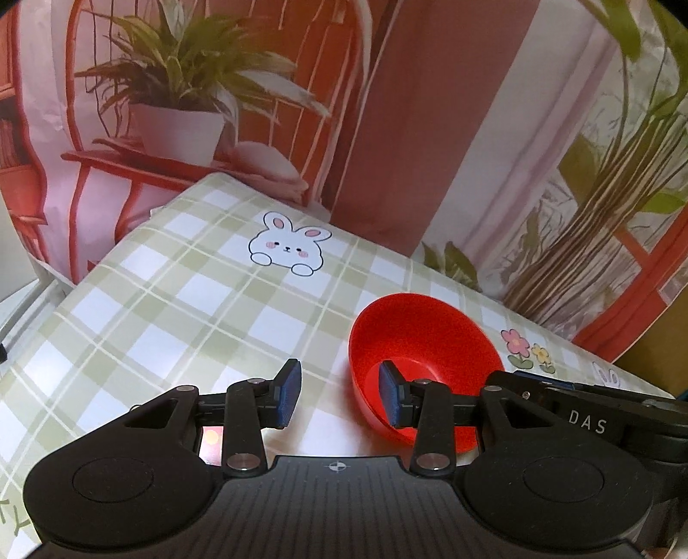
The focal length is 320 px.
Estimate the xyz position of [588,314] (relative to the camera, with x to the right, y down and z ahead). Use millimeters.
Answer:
(356, 36, 355)

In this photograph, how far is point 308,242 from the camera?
324mm

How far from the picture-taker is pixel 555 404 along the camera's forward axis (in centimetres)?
12.0

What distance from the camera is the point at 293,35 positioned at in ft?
0.747

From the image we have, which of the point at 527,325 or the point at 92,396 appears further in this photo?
the point at 527,325

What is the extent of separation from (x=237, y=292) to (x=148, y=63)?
0.975ft

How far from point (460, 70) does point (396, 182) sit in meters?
0.145

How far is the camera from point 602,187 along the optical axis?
0.808 ft

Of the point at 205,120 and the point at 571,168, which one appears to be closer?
the point at 571,168

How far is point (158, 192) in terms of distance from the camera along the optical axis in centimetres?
41.1

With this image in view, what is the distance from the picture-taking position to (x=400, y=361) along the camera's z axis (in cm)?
24.0

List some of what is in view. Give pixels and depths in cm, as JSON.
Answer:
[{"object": "red plastic bowl", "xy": [424, 344], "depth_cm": 23.9}, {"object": "printed backdrop", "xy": [387, 108], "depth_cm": 27.4}, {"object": "checked tablecloth", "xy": [181, 297], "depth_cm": 23.2}]

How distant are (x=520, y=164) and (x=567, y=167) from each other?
0.054 meters

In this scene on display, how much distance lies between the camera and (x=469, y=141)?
0.903ft

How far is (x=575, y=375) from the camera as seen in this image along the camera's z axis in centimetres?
30.5

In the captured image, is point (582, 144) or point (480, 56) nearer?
point (480, 56)

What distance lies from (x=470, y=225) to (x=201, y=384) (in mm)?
319

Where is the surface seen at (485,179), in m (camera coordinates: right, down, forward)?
(0.155, -0.116, 0.300)
